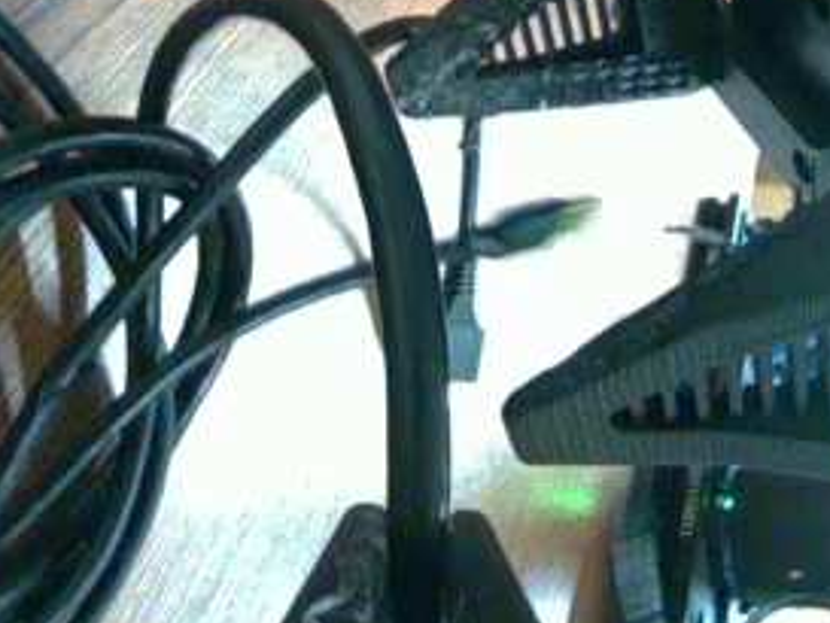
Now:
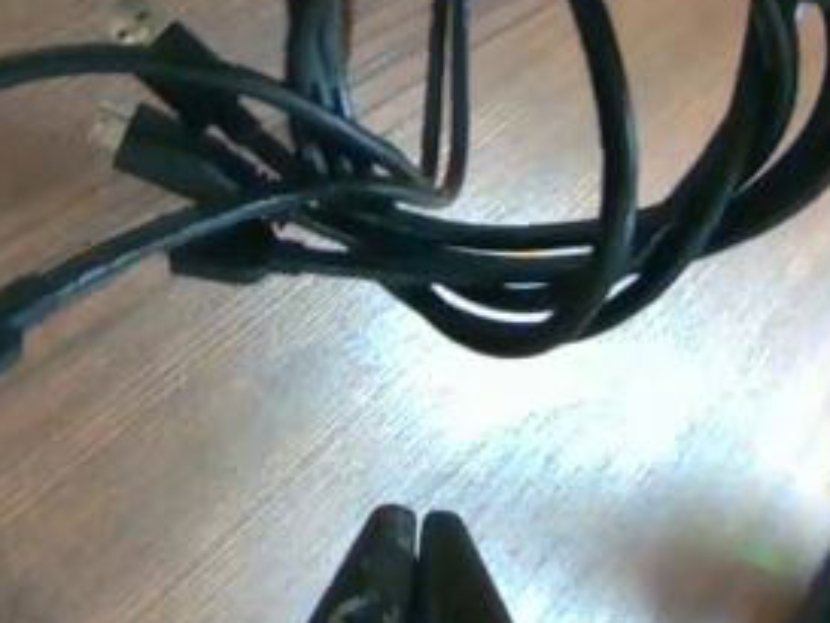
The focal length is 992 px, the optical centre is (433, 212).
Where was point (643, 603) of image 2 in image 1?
hidden
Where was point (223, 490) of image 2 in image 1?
out of view
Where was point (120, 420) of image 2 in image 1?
out of view
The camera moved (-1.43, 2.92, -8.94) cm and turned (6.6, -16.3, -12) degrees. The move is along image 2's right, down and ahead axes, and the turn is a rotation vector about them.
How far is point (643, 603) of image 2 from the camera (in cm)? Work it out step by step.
In image 1: hidden, so can't triangulate
Depth ≈ 38.8 cm
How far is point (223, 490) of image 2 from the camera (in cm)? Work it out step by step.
In image 1: out of view, so can't triangulate
Depth ≈ 27.7 cm
